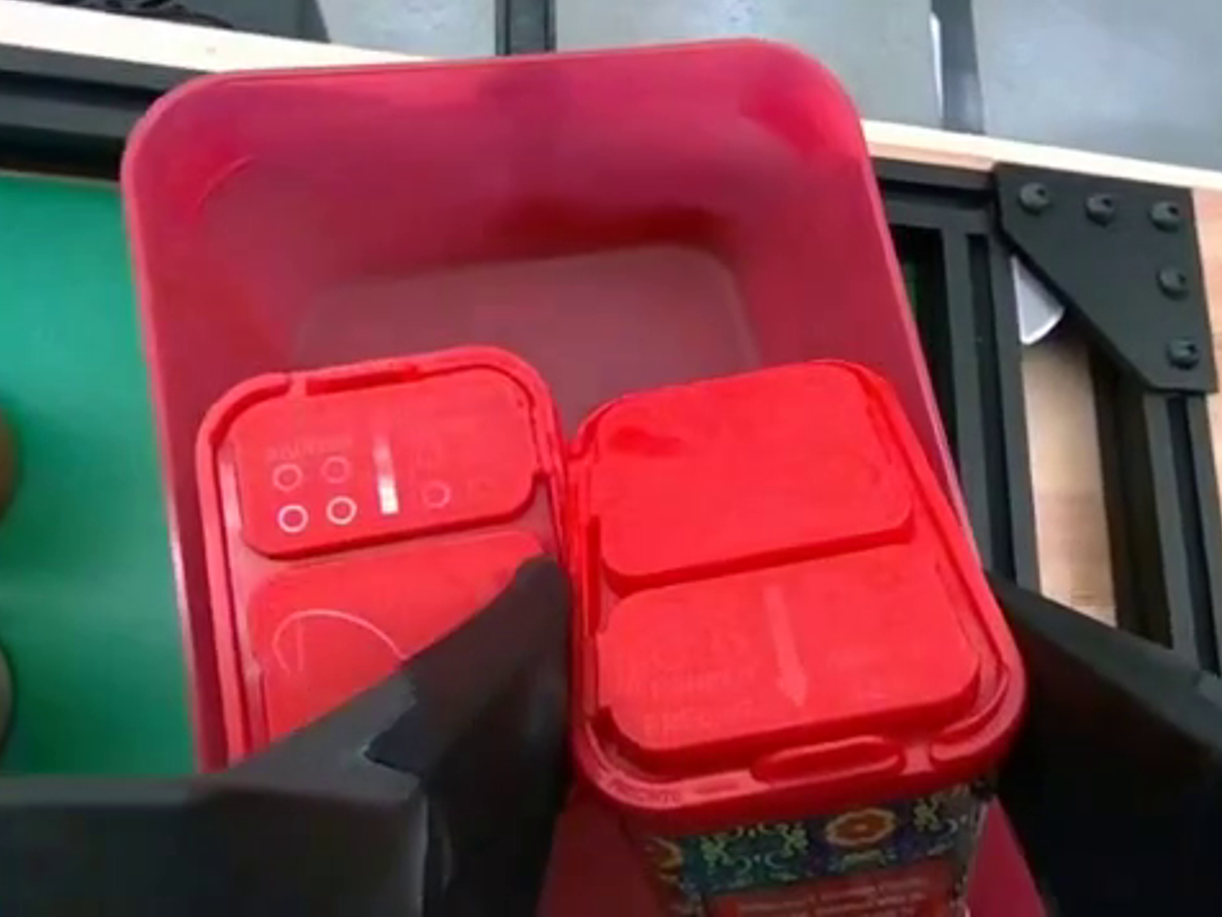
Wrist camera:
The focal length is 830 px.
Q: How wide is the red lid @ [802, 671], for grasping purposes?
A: Around 4.4 centimeters, I'd say.
